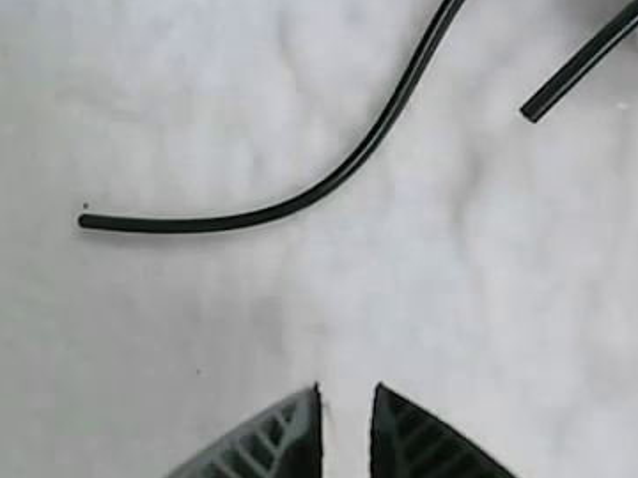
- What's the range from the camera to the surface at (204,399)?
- 0.165m from the camera.
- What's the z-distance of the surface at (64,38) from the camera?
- Roughly 0.176m from the viewpoint.
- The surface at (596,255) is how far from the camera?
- The camera is 0.152m from the surface at (596,255).
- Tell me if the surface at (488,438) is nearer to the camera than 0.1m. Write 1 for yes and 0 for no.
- 0
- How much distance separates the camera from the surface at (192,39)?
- Around 0.170m.
